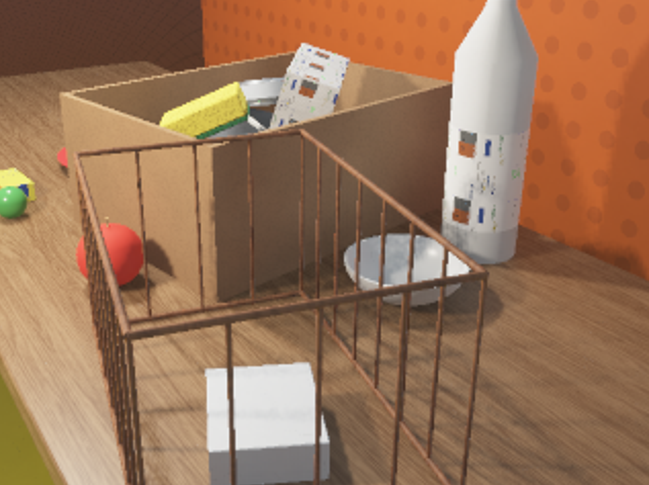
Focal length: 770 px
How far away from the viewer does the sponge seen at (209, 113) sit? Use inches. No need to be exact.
35

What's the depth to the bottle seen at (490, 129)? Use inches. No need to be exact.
33

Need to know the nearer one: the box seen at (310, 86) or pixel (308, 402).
pixel (308, 402)

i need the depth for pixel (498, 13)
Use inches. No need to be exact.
32

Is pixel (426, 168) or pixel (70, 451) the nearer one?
pixel (70, 451)

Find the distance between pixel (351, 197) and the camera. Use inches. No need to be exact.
36

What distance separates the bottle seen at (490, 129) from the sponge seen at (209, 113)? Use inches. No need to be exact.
12

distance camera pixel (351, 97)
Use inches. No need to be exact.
44

